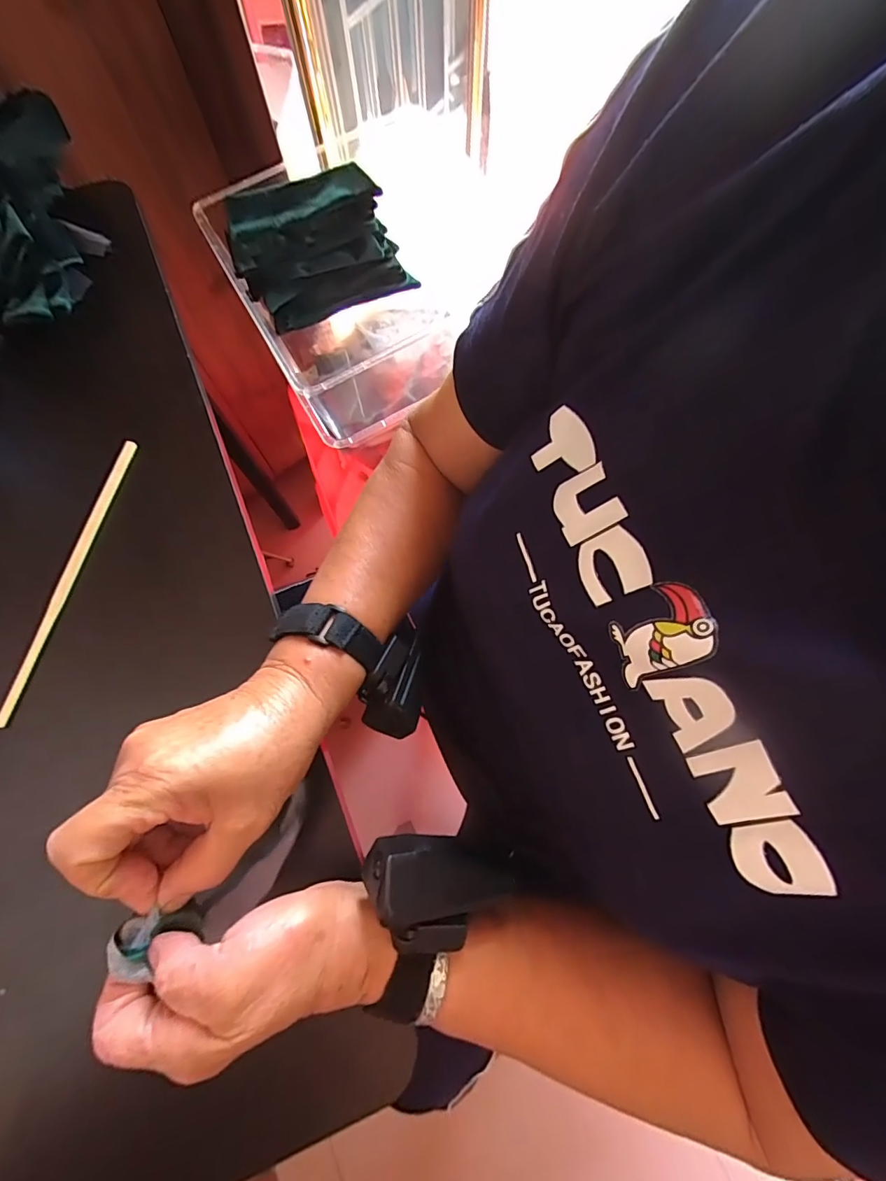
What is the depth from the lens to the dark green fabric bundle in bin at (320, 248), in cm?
61.5
